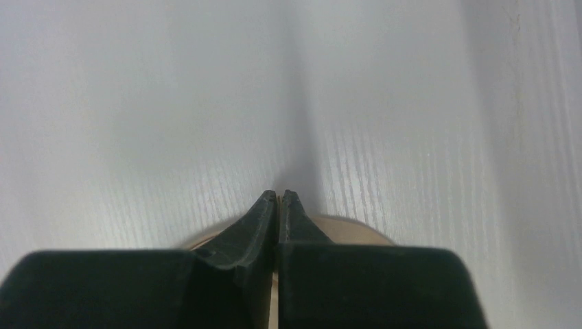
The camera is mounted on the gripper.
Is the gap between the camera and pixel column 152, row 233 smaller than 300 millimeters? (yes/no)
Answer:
yes
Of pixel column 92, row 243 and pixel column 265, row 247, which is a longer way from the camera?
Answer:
pixel column 92, row 243
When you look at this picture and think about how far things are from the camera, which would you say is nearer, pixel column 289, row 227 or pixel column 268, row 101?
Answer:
pixel column 289, row 227
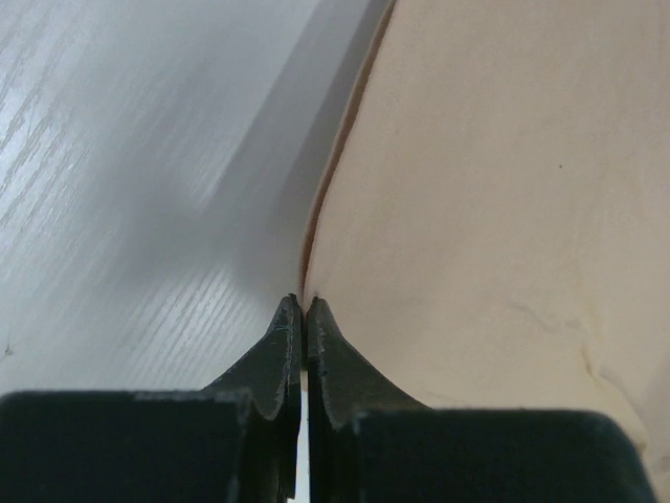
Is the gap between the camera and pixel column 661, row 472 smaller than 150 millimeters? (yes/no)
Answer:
no
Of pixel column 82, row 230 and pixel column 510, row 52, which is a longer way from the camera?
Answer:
pixel column 510, row 52
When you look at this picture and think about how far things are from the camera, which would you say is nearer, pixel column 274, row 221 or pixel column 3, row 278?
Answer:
pixel column 3, row 278
